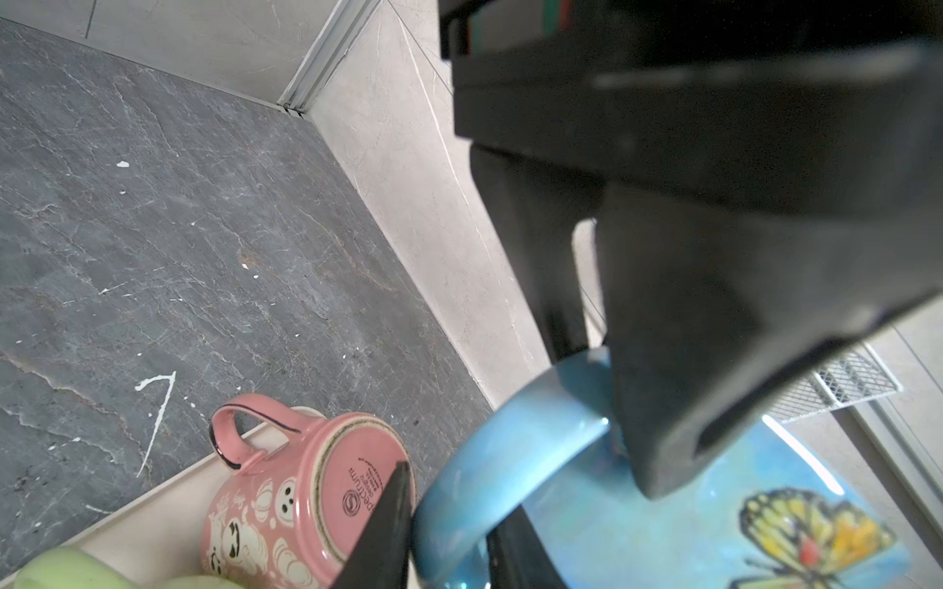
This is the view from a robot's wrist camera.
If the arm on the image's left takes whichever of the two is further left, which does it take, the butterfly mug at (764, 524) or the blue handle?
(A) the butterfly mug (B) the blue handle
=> B
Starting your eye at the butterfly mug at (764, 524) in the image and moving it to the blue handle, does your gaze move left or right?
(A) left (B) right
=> A
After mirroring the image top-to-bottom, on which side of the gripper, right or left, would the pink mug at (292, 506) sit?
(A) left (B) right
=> A
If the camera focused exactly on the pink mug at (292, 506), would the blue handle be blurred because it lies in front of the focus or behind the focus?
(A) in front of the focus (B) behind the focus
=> A
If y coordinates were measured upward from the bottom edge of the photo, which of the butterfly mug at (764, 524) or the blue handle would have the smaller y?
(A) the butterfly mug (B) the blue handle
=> A
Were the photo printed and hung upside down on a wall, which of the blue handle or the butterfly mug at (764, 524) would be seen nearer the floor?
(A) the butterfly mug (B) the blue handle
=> B
